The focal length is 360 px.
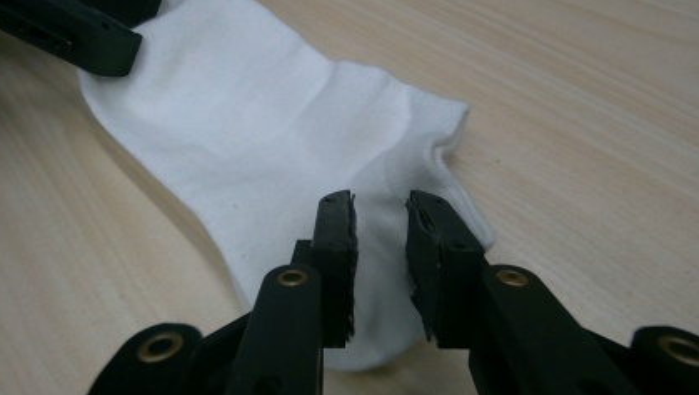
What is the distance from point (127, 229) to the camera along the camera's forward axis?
12.7 centimetres

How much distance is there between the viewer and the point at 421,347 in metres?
0.09

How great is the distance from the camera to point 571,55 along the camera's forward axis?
146 millimetres

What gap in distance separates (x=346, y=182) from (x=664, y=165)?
0.357 ft

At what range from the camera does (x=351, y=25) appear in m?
0.16

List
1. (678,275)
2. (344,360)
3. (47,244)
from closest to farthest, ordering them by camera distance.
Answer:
(344,360) → (678,275) → (47,244)

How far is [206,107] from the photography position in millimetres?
135

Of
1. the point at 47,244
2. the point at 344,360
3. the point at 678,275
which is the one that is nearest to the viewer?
the point at 344,360

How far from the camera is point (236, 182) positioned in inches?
4.45

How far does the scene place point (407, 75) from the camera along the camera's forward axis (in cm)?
14.8

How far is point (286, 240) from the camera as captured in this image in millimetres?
100

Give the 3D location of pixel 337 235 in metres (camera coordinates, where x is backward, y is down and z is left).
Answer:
(-0.077, 0.008, 0.002)

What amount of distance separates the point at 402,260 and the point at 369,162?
0.105 feet

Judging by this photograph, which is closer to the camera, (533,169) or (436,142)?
(436,142)

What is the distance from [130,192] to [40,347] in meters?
0.06

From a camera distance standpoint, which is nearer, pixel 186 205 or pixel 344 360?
pixel 344 360

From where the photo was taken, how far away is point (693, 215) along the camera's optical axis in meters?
0.11

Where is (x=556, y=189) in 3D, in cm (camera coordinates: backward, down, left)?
(-12.2, -0.3, -7.0)

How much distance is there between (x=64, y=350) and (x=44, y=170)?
7.3 centimetres

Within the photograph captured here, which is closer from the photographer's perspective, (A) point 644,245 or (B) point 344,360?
(B) point 344,360

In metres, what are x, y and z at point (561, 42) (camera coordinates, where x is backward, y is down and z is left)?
(-0.150, -0.064, -0.088)

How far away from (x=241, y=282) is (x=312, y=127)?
0.06 m

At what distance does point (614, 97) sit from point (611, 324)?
8.5cm
